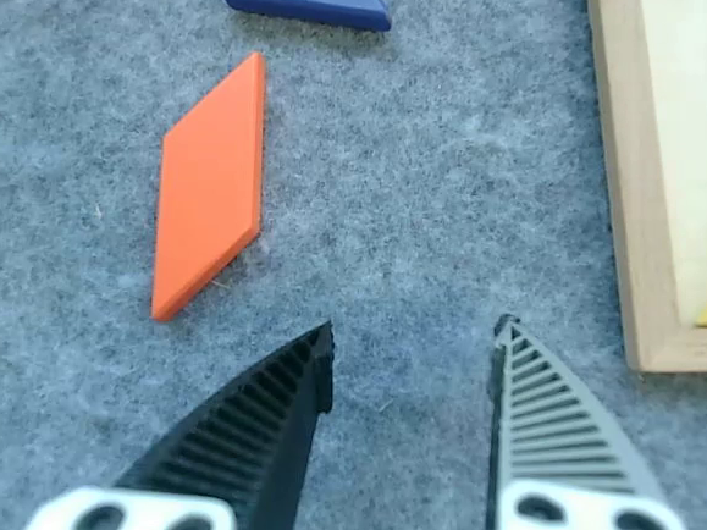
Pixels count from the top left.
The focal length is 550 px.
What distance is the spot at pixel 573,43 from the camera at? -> 14.1 centimeters.
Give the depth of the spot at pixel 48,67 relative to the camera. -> 16.0 centimeters.
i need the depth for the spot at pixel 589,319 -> 13.2 centimeters.
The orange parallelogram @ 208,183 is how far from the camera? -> 14.0 centimeters.
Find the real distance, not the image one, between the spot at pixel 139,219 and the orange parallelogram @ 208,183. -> 2.4 centimeters.
